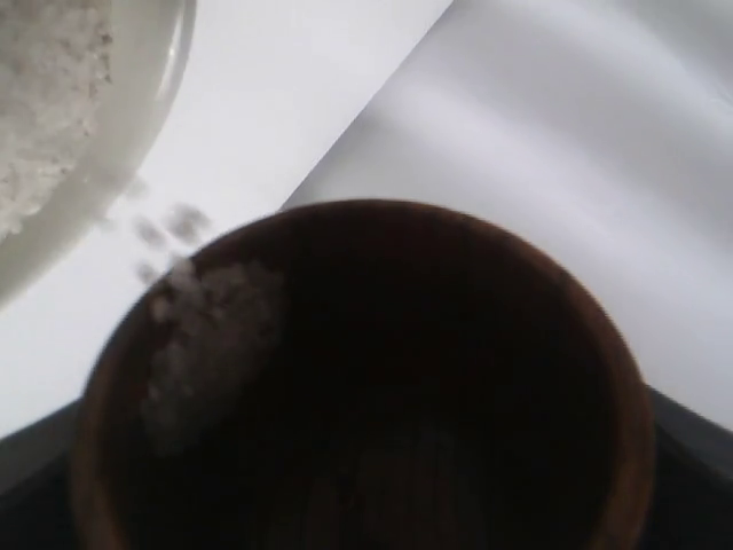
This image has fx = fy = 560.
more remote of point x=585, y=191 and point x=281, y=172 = point x=585, y=191
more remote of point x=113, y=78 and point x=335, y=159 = point x=335, y=159
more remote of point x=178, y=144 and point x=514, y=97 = point x=514, y=97
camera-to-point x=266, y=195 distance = 44.3 centimetres
